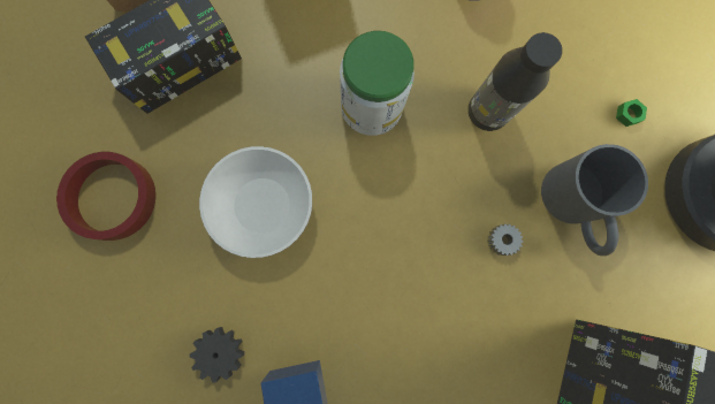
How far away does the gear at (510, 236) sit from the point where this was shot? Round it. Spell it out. forty-nine centimetres
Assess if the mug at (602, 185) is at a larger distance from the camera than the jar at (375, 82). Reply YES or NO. YES
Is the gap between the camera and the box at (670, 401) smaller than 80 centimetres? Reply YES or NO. YES
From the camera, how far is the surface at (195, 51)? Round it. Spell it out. forty-six centimetres
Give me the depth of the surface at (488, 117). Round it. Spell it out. forty-eight centimetres
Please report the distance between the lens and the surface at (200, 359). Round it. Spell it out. forty-six centimetres
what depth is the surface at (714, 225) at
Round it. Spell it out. forty-seven centimetres
